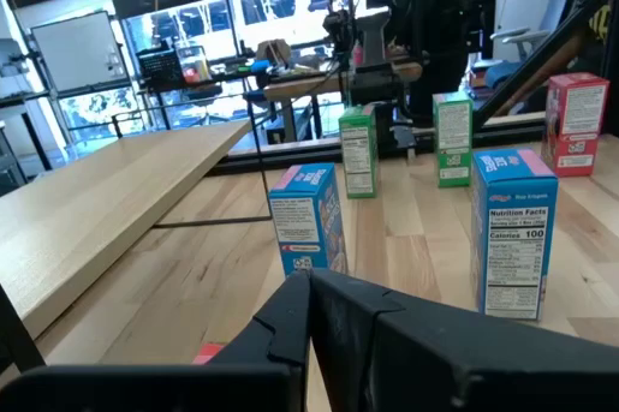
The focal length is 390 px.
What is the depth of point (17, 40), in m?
3.568
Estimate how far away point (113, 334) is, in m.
0.396
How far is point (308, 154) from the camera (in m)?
0.774
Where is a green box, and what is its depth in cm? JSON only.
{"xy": [452, 103], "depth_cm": 50.2}
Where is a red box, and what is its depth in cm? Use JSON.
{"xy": [577, 91], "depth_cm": 46.8}
